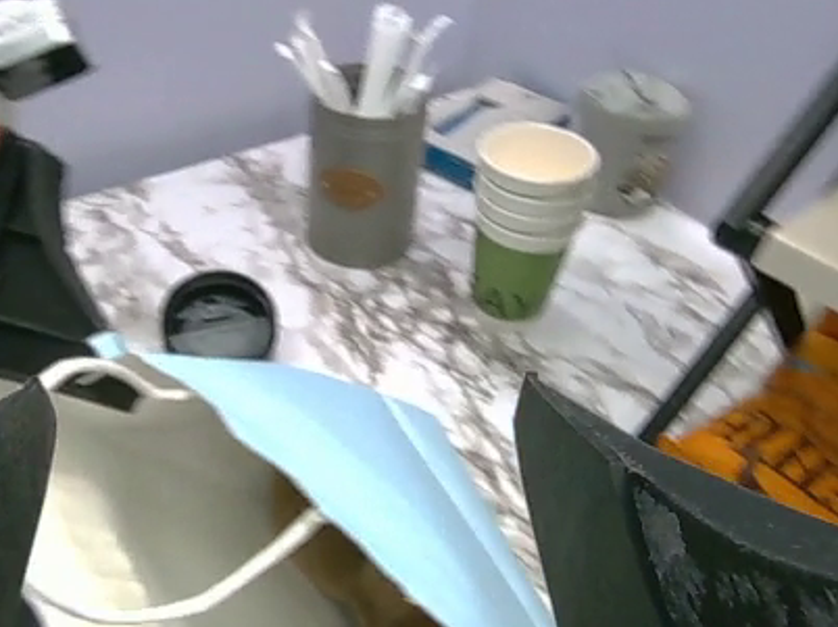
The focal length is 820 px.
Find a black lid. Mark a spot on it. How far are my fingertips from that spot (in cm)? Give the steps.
Where the fingertips would meet: at (280, 410), depth ≈ 14.9 cm
Black lid: at (217, 313), depth ≈ 66.2 cm
Ahead = object depth - fingertip depth = 66.2 - 14.9 = 51.3 cm
Right of the fingertips ≈ -7.2 cm
Down from the fingertips ≈ -1.1 cm
Total distance = sqrt(ahead^2 + right^2 + down^2) = sqrt(51.3^2 + (-7.2)^2 + (-1.1)^2) = 51.8 cm
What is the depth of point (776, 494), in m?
0.504
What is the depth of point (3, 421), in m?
0.127
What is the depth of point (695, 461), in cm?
54.0
